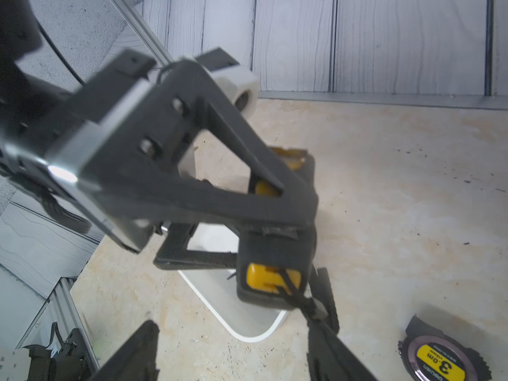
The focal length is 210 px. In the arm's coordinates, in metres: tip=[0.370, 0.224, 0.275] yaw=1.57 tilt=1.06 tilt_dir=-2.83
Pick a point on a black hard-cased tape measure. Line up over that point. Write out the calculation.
Black hard-cased tape measure: at (436, 359)
Going straight down, the gripper lands at: (326, 331)
Error right in the image ≈ 0.106 m
Error up in the image ≈ -0.023 m
Image right, in the arm's axes = (cos(yaw), sin(yaw)) = (cos(1.57), sin(1.57)) = (0.001, 1.000)
Image up, in the arm's axes = (-sin(yaw), cos(yaw)) = (-1.000, 0.001)
Move = error right × image right + error up × image up = 0.106 × (0.001, 1.000) + (-0.023) × (-1.000, 0.001) = (0.023, 0.106) m
New position = tip + move = (0.370, 0.224) + (0.023, 0.106) = (0.393, 0.330) m
Distance to move = √(0.023² + 0.106²) = 0.108 m
Already lined up (within 0.02 m)? 0.108 ≥ 0.02, so no
